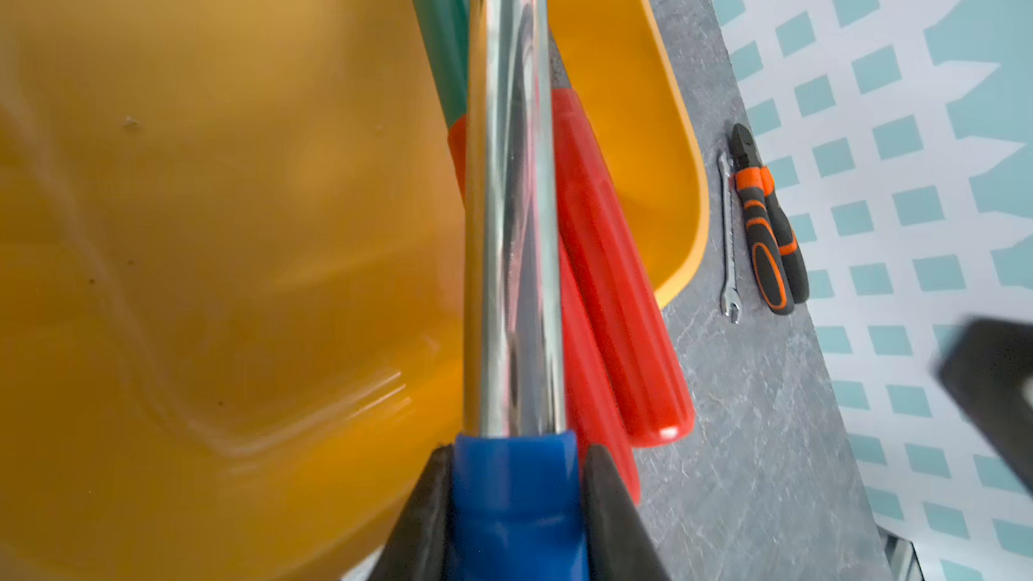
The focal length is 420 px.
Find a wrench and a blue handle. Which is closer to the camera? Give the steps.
Wrench: pixel (728, 235), depth ≈ 34.9 cm
Blue handle: pixel (515, 527), depth ≈ 7.4 cm
Depths: 7.4 < 34.9
Closer: blue handle
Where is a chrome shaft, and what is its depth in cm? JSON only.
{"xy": [513, 139], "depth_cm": 9.6}
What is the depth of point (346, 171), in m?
0.18
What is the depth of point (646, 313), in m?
0.13
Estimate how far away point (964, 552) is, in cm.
41.8
